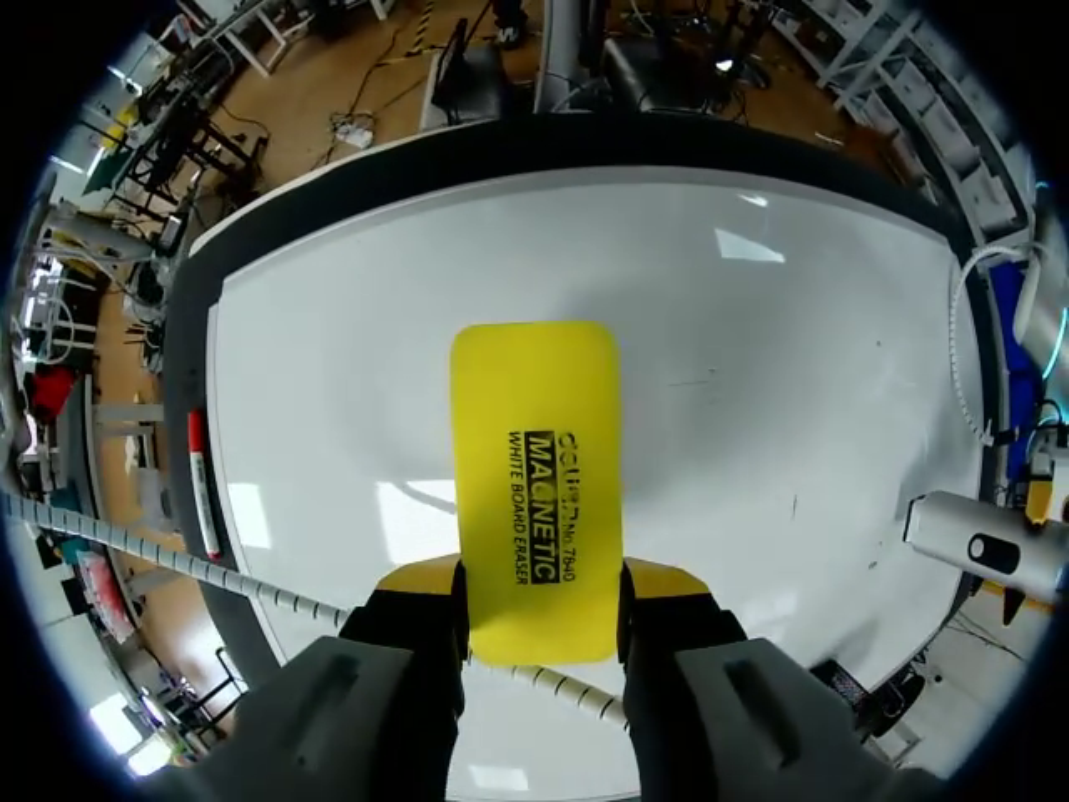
The yellow eraser at column 537, row 385 is roughly 4.3 cm across.
